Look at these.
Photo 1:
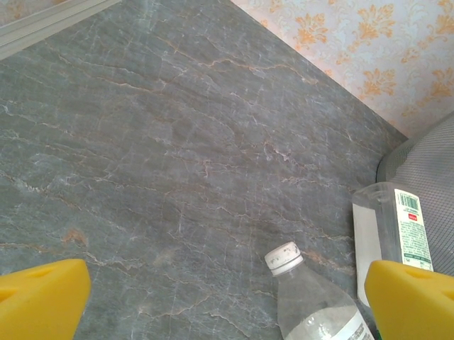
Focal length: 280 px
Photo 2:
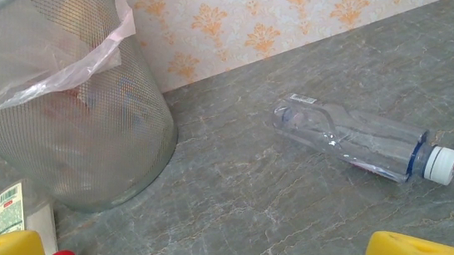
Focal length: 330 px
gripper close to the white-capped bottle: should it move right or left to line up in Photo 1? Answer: right
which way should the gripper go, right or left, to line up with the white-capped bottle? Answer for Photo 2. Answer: right
